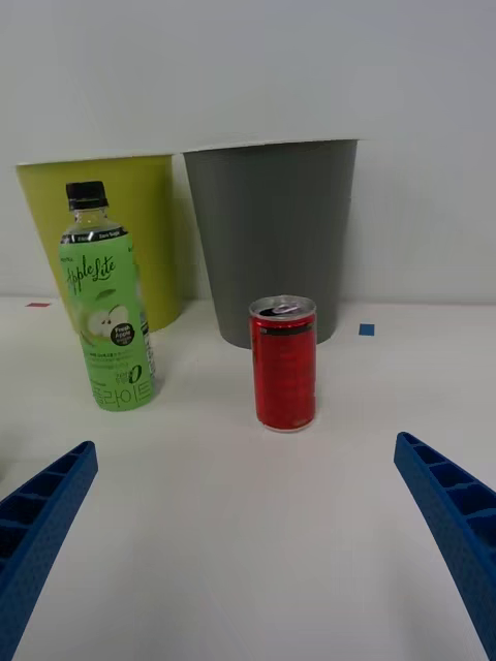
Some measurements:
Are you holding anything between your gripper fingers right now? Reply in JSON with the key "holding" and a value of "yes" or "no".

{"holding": "no"}

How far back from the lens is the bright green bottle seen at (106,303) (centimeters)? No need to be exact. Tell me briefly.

Roughly 35 centimeters.

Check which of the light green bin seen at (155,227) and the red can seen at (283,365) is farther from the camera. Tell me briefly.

The farther one is the light green bin.

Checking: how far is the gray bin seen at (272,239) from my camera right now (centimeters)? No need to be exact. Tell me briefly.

Close to 43 centimeters.

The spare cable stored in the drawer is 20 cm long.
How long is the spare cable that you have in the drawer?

The spare cable is 20 cm long.

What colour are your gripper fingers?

My gripper fingers are blue.

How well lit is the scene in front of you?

Bright and evenly lit

